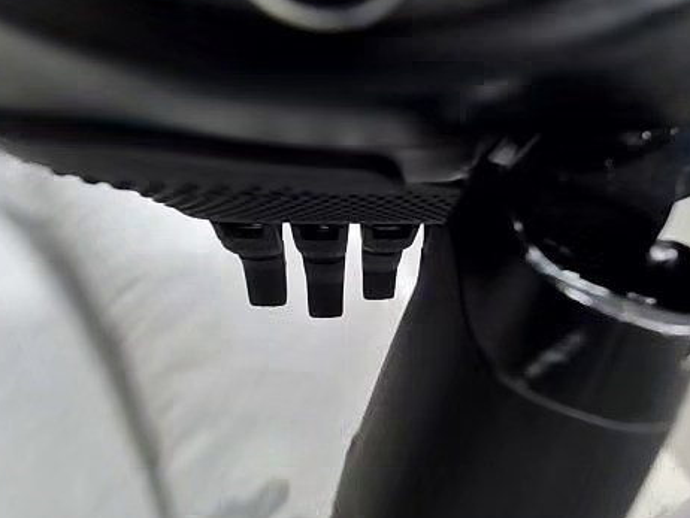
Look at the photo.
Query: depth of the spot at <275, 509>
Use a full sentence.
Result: The distance from the camera to the spot at <275, 509> is 23.2 cm.
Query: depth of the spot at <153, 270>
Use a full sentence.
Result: The distance from the camera to the spot at <153, 270> is 32.8 cm.
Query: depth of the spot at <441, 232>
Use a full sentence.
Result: The distance from the camera to the spot at <441, 232> is 7.2 cm.
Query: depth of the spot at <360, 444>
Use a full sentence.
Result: The distance from the camera to the spot at <360, 444> is 8.8 cm.
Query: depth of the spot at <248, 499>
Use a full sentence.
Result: The distance from the camera to the spot at <248, 499> is 23.2 cm.
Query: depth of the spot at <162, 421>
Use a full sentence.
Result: The distance from the camera to the spot at <162, 421> is 26.4 cm.
